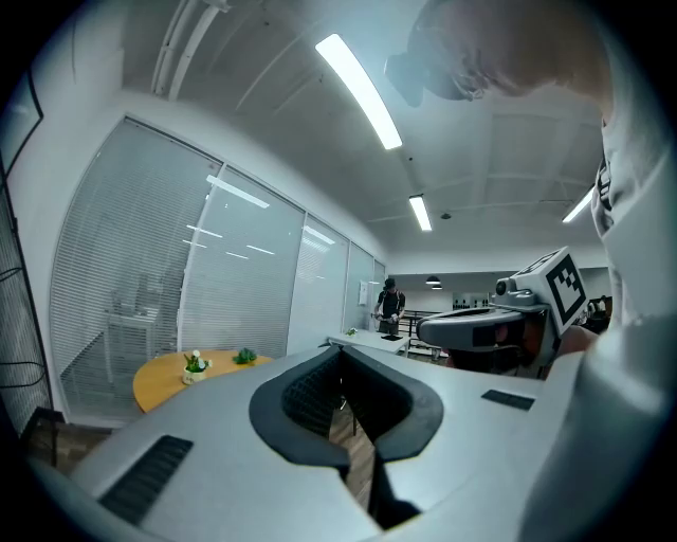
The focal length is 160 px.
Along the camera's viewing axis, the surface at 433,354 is 139.1 in out.
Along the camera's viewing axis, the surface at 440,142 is 77.0 in out.
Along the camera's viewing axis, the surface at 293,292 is 79.2 in out.
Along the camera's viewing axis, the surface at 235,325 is 54.6 in out.
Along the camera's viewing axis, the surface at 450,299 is 188.9 in out.
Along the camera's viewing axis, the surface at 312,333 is 88.7 in out.
